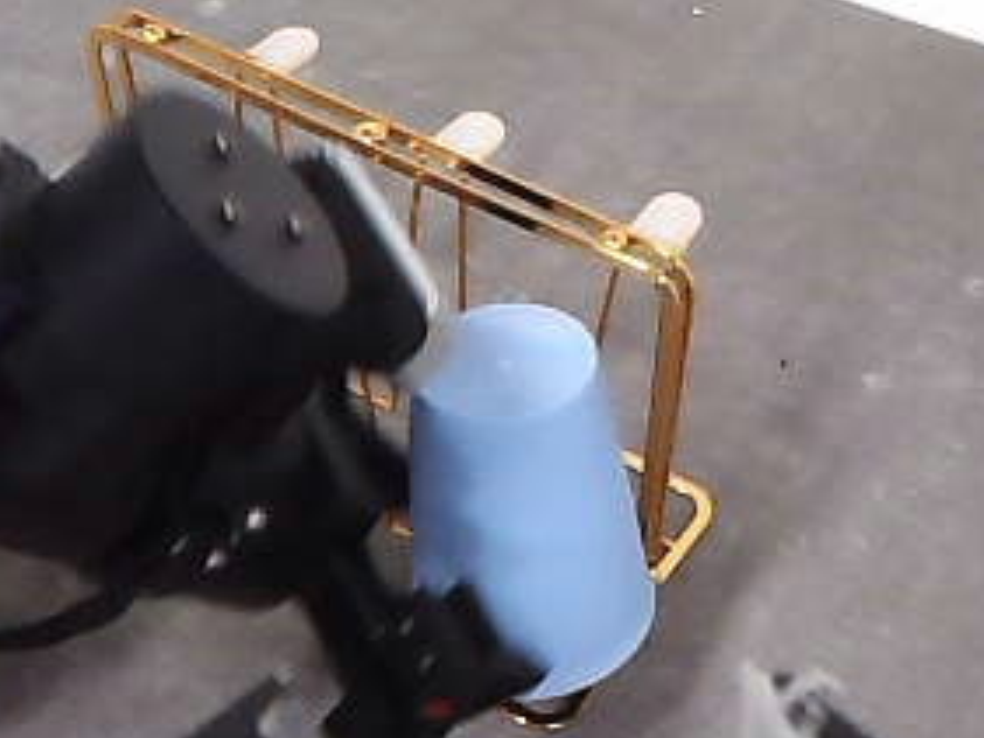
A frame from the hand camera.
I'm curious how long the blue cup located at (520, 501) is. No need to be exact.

About 11 cm.

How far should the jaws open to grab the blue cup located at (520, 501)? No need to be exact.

About 6 cm.

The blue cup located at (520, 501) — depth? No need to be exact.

About 42 cm.

